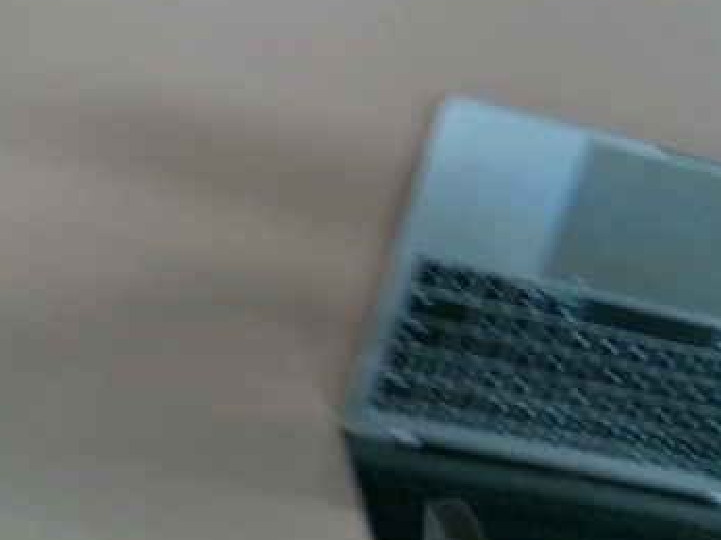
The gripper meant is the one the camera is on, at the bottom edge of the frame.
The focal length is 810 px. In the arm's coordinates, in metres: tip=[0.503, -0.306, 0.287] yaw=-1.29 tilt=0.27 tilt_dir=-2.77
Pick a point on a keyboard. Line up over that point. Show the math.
Keyboard: pixel (491, 352)
Going straight down, the gripper lands at: (217, 146)
Gap right in the image ~ 0.157 m
Gap up in the image ~ -0.126 m
Image right, in the arm's axes = (cos(yaw), sin(yaw)) = (cos(-1.29), sin(-1.29)) = (0.277, -0.961)
Image up, in the arm's axes = (-sin(yaw), cos(yaw)) = (0.961, 0.277)
Move = gap right * image right + gap up * image up = 0.157 * (0.277, -0.961) + (-0.126) * (0.961, 0.277) = (-0.078, -0.186) m
Target = tip + move = (0.503, -0.306) + (-0.078, -0.186) = (0.425, -0.492) m
Length of the move = sqrt((-0.078)**2 + (-0.186)**2) = 0.202 m
Lined up to begin with (within 0.02 m)? 0.202 >= 0.02, so no
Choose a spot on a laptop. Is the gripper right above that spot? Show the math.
Laptop: pixel (607, 308)
Going straight down, the gripper lands at: (217, 146)
Gap right in the image ~ 0.224 m
Gap up in the image ~ -0.101 m
Image right, in the arm's axes = (cos(yaw), sin(yaw)) = (cos(-1.29), sin(-1.29)) = (0.277, -0.961)
Image up, in the arm's axes = (-sin(yaw), cos(yaw)) = (0.961, 0.277)
Move = gap right * image right + gap up * image up = 0.224 * (0.277, -0.961) + (-0.101) * (0.961, 0.277) = (-0.035, -0.243) m
Target = tip + move = (0.503, -0.306) + (-0.035, -0.243) = (0.468, -0.549) m
Length of the move = sqrt((-0.035)**2 + (-0.243)**2) = 0.246 m
Lined up (within 0.02 m)? 0.246 >= 0.02, so no
